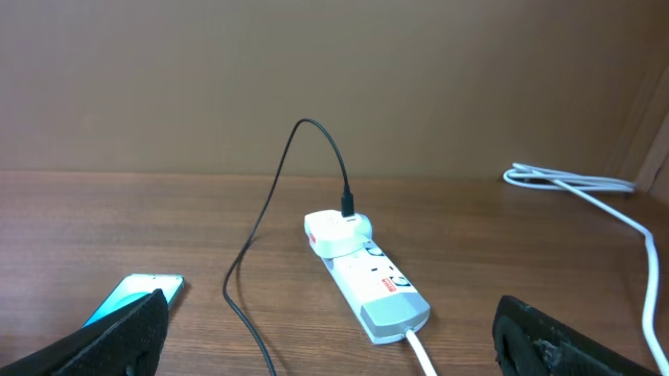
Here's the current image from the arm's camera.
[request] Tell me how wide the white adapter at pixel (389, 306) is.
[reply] 6.6 centimetres
